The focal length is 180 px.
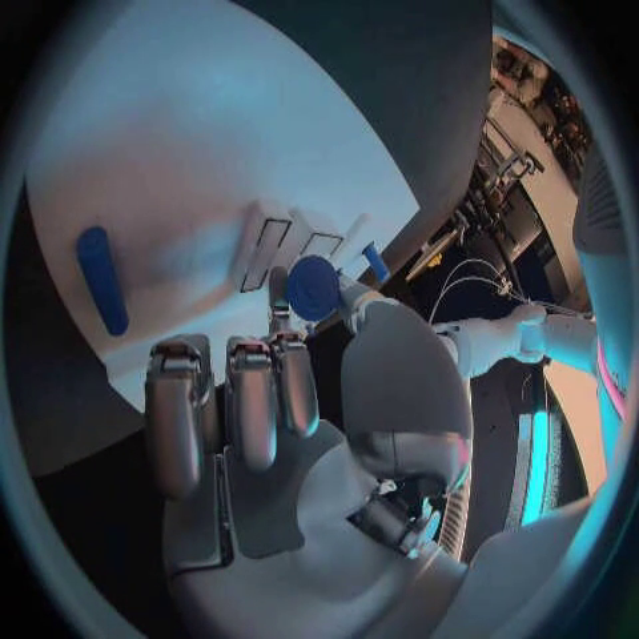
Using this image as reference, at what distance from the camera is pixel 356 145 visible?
0.098m

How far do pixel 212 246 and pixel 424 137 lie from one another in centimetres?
20.0

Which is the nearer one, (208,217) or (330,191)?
(208,217)

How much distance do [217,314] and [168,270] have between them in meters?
0.069

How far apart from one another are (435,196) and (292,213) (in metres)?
0.312

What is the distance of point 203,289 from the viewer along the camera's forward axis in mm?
114

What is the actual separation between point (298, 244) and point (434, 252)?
1.671 meters

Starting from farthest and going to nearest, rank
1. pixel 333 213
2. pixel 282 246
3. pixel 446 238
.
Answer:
pixel 446 238
pixel 333 213
pixel 282 246

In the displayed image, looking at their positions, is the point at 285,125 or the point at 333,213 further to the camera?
the point at 333,213

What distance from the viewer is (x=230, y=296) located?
142mm

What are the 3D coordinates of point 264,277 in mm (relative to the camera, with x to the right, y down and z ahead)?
(-39, -25, 132)

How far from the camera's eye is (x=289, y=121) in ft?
0.217

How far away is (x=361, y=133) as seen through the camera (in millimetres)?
92

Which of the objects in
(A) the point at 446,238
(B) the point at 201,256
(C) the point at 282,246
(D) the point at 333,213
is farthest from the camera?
(A) the point at 446,238

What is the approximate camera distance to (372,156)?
11.3 centimetres

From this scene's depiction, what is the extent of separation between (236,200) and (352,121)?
78 mm

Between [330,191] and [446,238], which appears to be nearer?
[330,191]

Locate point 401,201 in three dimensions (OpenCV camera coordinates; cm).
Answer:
(11.2, -12.1, 19.8)

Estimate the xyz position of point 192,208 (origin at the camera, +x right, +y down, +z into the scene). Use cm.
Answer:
(-6.0, -4.3, 6.9)

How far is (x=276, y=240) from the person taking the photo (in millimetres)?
107

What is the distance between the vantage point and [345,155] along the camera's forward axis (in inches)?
3.96

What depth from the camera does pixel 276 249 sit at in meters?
0.114

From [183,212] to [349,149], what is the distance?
0.344ft
